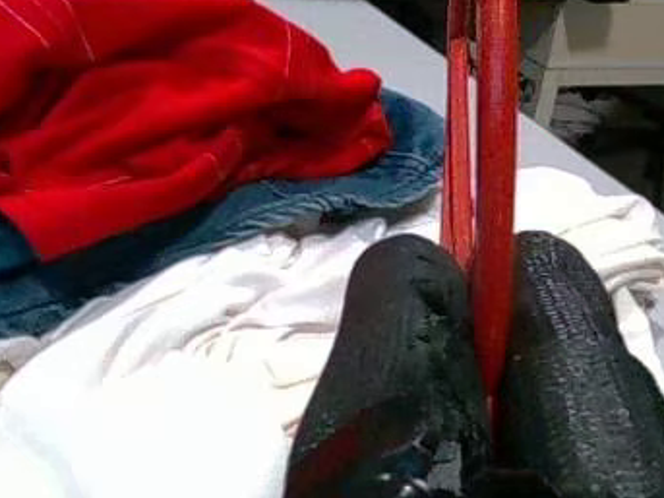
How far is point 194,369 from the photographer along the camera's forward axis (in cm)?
25.3

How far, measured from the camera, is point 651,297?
0.366 meters

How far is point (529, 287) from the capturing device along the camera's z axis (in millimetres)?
77

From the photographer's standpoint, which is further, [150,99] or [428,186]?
[428,186]

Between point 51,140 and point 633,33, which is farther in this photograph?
point 633,33

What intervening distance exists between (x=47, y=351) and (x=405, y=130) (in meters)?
0.198

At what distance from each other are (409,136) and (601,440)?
12.78 inches

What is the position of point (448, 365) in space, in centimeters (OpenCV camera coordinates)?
(1.0, 1.0, 6.6)

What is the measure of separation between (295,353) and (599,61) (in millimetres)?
899

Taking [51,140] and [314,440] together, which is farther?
[51,140]

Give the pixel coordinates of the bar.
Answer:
(488,107)

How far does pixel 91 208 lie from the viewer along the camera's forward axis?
25.9 centimetres

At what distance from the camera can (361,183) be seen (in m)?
0.353

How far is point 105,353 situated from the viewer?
0.252m

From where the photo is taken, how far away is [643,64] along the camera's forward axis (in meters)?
1.048

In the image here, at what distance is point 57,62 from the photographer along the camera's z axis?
0.864 feet

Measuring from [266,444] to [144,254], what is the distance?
0.093 m

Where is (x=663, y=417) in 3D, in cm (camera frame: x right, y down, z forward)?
(2.7, 1.4, 6.3)
